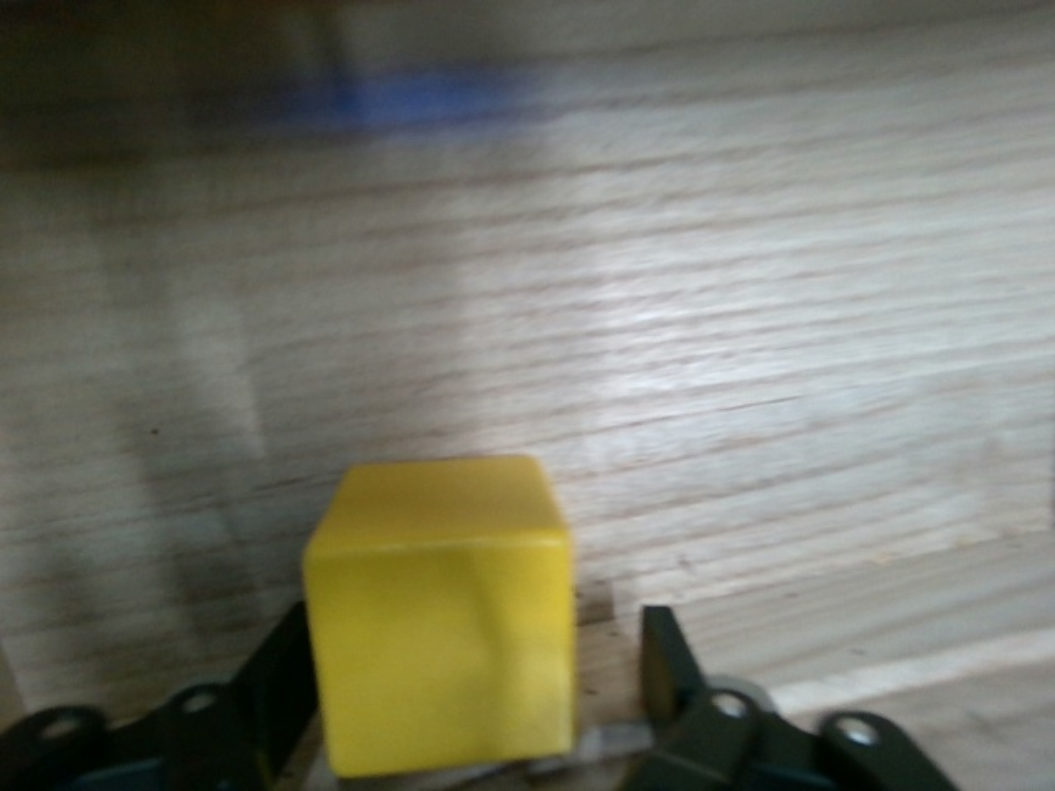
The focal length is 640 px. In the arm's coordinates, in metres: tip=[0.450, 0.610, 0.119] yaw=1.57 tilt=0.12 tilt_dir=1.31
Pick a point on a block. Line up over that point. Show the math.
Block: at (440, 612)
Where the gripper would land: (489, 630)
Error right in the picture ≈ -0.011 m
Error up in the picture ≈ 0.026 m
Picture right, in the arm's axes = (cos(yaw), sin(yaw)) = (cos(1.57), sin(1.57)) = (0.001, 1.000)
Picture up, in the arm's axes = (-sin(yaw), cos(yaw)) = (-1.000, 0.001)
Move = error right × picture right + error up × picture up = -0.011 × (0.001, 1.000) + 0.026 × (-1.000, 0.001) = (-0.026, -0.011) m
New position = tip + move = (0.450, 0.610) + (-0.026, -0.011) = (0.424, 0.599) m
Length of the move = √((-0.026)² + (-0.011)²) = 0.028 m
Lined up before the move (within 0.02 m)? 0.028 ≥ 0.02, so no
